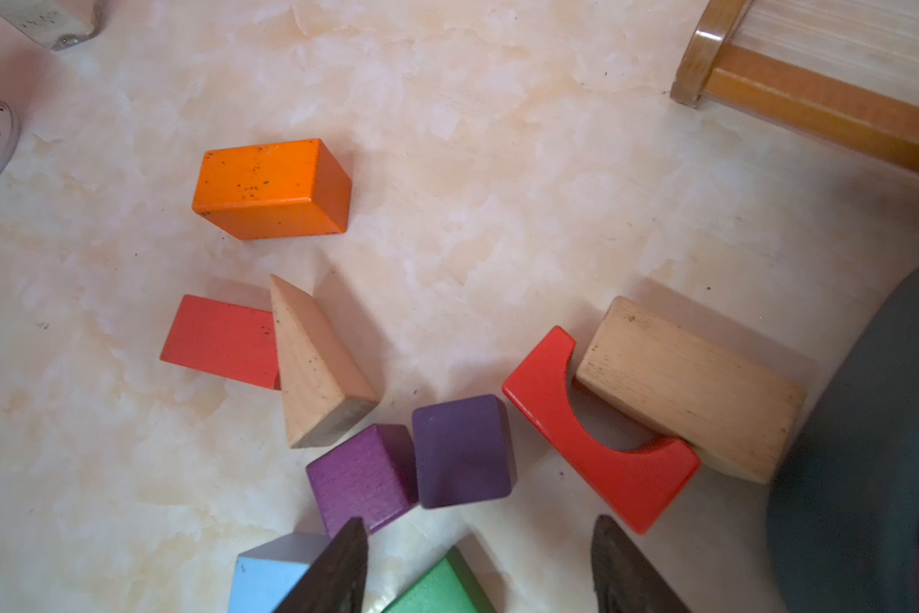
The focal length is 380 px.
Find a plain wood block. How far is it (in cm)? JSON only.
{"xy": [687, 387], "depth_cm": 11.6}
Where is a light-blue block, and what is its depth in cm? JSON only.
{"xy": [272, 567], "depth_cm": 12.3}
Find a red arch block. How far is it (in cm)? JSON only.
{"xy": [638, 480], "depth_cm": 11.3}
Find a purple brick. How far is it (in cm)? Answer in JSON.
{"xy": [362, 478], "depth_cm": 12.6}
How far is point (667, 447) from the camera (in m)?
0.114
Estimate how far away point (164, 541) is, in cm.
16.2
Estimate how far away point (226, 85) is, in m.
0.223
